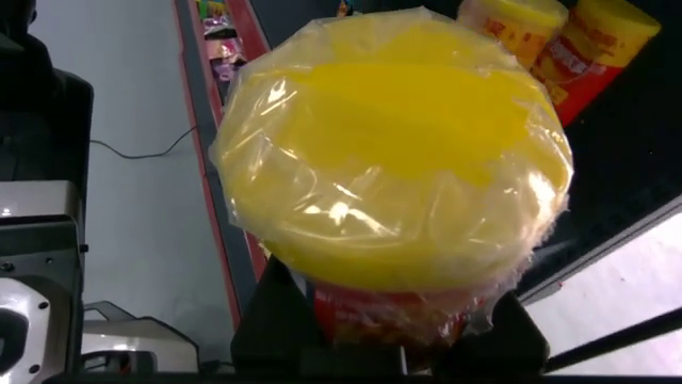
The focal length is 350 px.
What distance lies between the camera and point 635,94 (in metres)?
0.36

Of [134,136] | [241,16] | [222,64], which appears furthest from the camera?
[134,136]

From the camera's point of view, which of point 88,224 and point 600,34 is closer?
point 600,34

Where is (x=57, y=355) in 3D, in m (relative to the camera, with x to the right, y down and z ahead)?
(-0.261, 0.150, 0.320)

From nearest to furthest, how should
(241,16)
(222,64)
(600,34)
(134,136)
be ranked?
(600,34) < (241,16) < (222,64) < (134,136)

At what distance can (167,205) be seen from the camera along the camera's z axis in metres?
1.32

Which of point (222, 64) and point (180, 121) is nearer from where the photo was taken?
point (222, 64)

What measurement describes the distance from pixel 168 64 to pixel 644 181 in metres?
1.93

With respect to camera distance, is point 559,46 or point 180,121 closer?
point 559,46

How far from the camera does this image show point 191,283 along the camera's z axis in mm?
1170

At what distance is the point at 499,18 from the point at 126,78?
1.87 meters

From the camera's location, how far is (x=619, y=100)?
370mm

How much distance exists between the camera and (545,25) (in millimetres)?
218

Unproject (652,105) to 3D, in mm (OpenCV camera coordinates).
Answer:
(311, -88, 345)

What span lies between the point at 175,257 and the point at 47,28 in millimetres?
1525

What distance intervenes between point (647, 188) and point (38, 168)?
2.201 ft

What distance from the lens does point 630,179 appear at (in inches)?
14.49

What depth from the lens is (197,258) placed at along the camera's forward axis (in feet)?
4.01

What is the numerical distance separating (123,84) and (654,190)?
6.263ft

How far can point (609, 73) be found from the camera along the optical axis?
299 mm

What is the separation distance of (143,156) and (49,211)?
1.18 meters

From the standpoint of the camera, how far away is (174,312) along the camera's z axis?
111.0 centimetres

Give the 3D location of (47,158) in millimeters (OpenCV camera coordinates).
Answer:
(-352, -42, 415)
